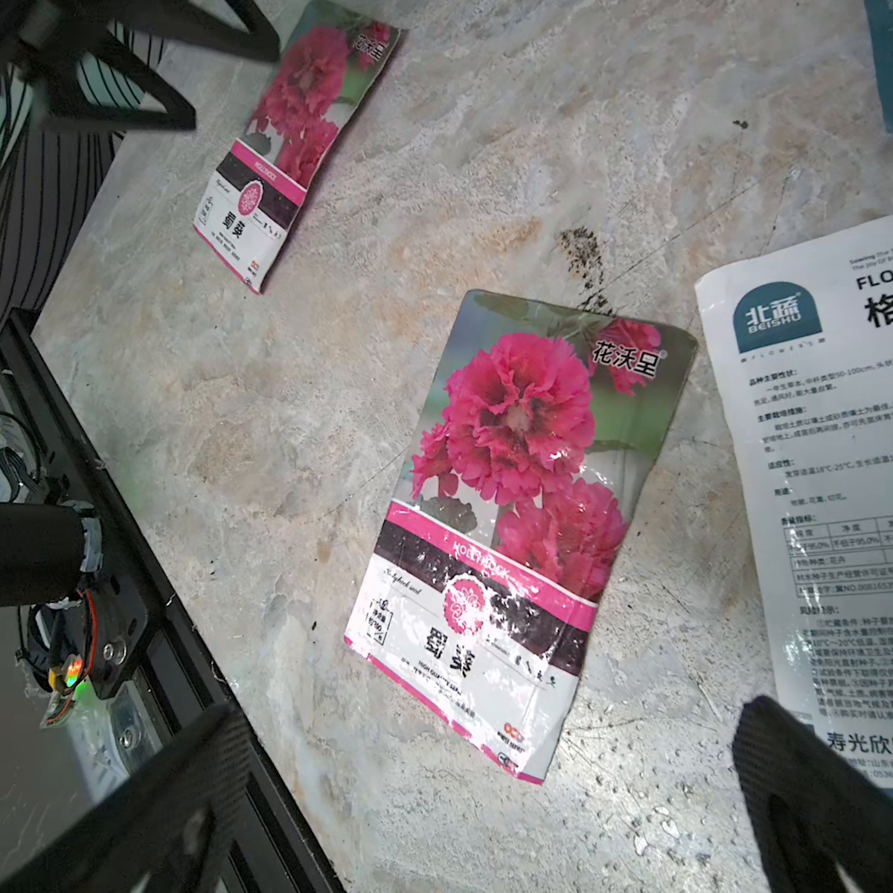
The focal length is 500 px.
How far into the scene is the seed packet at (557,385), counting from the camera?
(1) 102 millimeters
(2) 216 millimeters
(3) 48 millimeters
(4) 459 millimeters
2
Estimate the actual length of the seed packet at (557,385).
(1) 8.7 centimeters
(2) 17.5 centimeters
2
